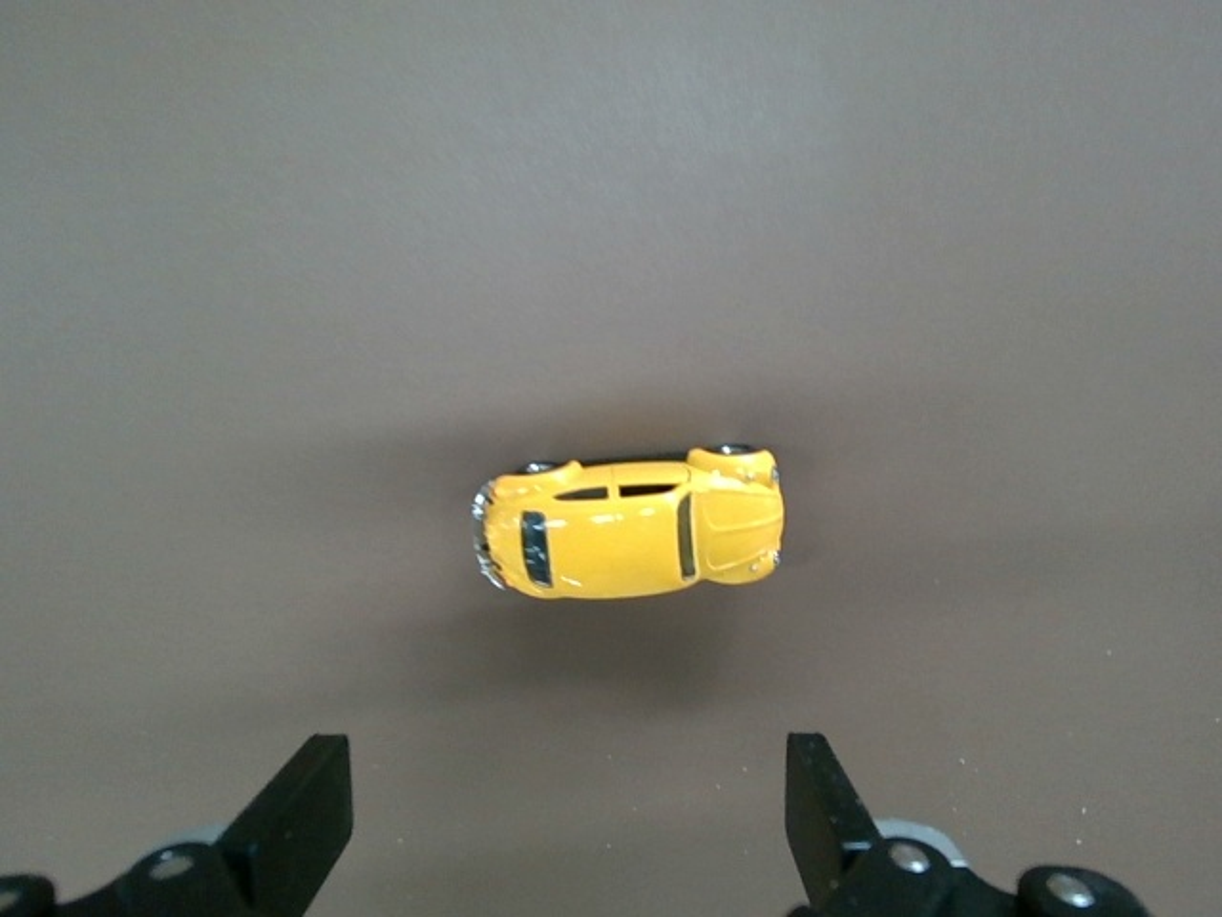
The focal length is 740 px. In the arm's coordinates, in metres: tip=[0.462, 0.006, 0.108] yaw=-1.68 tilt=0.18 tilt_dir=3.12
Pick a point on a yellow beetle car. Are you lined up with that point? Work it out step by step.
Yellow beetle car: pixel (625, 526)
Going straight down, the gripper lands at: (581, 589)
Offset right in the image ≈ 0.015 m
Offset up in the image ≈ 0.021 m
Image right, in the arm's axes = (cos(yaw), sin(yaw)) = (cos(-1.68), sin(-1.68)) = (-0.109, -0.994)
Image up, in the arm's axes = (-sin(yaw), cos(yaw)) = (0.994, -0.109)
Move = offset right * image right + offset up * image up = 0.015 * (-0.109, -0.994) + 0.021 * (0.994, -0.109) = (0.019, -0.017) m
New position = tip + move = (0.462, 0.006) + (0.019, -0.017) = (0.481, -0.011) m
Distance to move = sqrt(0.019^2 + (-0.017)^2) = 0.025 m
Lined up (within 0.02 m)? 0.025 >= 0.02, so no
